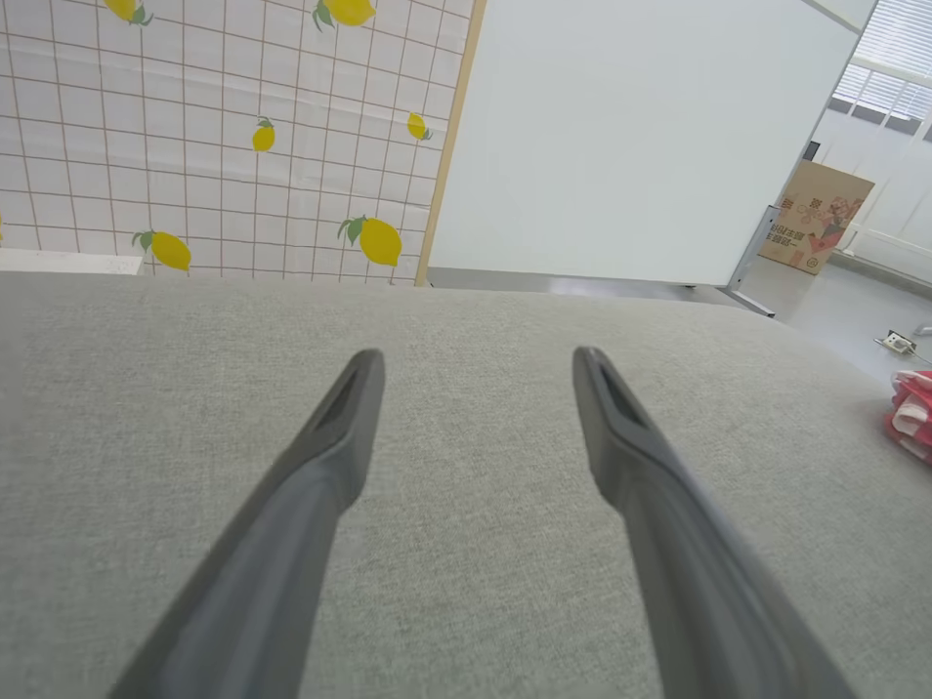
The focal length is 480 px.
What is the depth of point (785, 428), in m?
0.32
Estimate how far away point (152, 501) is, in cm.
16.5
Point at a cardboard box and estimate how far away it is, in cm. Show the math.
Location: (826, 194)
Opposite edges: (795, 267), (836, 171)
Apparent span = √((836 − 795)² + (267 − 171)²) = 104 px
Actual span ≈ 45.3 cm
Depth = focal length × actual span ÷ apparent span = 480 × 45.3 ÷ 104 = 209.1 cm
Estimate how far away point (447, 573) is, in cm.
17.0
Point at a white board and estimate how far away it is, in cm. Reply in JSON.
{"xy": [644, 104], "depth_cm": 106.8}
